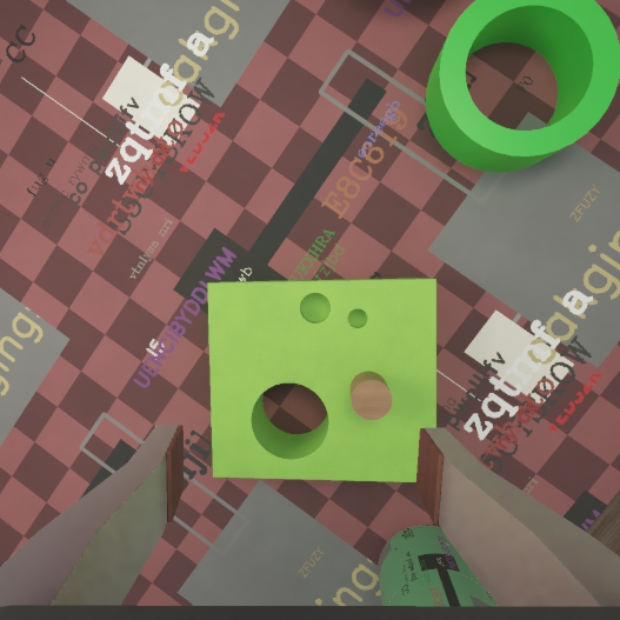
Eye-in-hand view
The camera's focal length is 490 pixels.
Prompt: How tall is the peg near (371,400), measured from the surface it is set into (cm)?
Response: 3 cm

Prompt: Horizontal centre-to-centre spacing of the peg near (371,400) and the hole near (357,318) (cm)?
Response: 5 cm

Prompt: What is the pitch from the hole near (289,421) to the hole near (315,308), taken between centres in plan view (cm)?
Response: 8 cm

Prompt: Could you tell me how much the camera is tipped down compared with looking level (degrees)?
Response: 85°

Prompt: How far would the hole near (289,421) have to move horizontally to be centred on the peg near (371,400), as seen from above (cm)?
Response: 6 cm

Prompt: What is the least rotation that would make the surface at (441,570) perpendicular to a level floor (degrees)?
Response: 0°

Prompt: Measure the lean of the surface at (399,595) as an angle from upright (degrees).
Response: 0°

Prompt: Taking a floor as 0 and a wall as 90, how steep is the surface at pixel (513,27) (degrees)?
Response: 90°

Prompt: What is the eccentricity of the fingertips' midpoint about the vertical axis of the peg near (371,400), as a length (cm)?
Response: 4 cm

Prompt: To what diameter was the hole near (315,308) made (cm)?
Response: 2 cm

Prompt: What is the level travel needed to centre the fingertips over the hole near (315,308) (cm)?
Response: 4 cm

